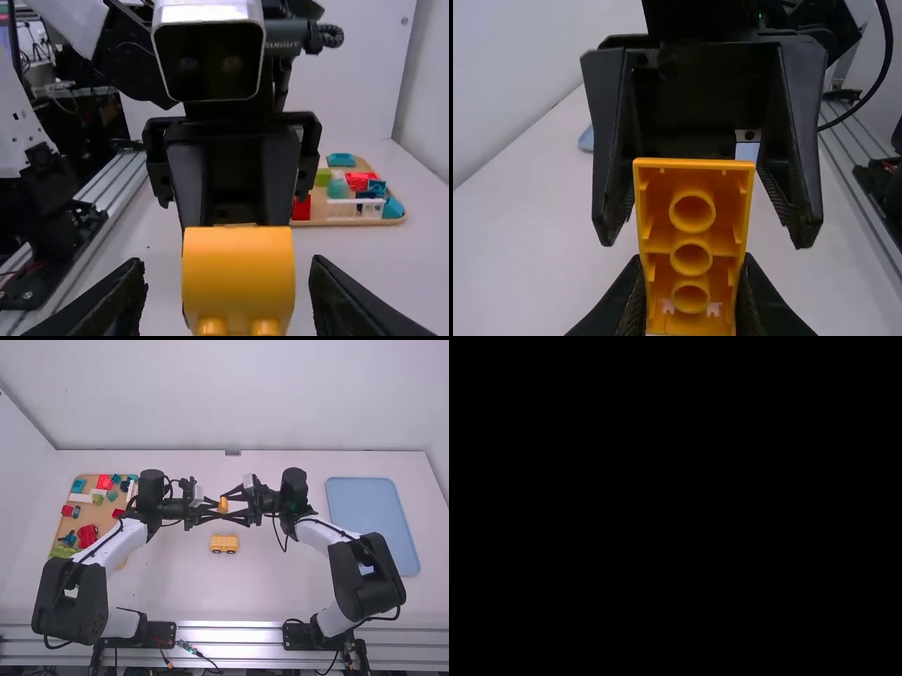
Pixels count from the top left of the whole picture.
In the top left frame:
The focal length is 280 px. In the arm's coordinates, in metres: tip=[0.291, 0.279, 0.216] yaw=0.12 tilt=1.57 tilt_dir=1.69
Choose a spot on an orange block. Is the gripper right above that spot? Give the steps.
Orange block: at (239, 260)
Going straight down, the gripper lands at: (227, 271)
Error right in the image ≈ 0.004 m
Error up in the image ≈ -0.012 m (measured in the arm's xy plane; from this camera angle, the point appears above the landing spot)
Image right, in the arm's axes = (cos(yaw), sin(yaw)) = (cos(0.12), sin(0.12)) = (0.993, 0.120)
Image up, in the arm's axes = (-sin(yaw), cos(yaw)) = (-0.120, 0.993)
Move = error right × image right + error up × image up = 0.004 × (0.993, 0.120) + (-0.012) × (-0.120, 0.993) = (0.005, -0.011) m
Goal = tip + move = (0.291, 0.279) + (0.005, -0.011) = (0.296, 0.268) m
Length of the move = √(0.005² + (-0.011)²) = 0.012 m
Lined up (within 0.02 m)? 0.012 < 0.02, so yes
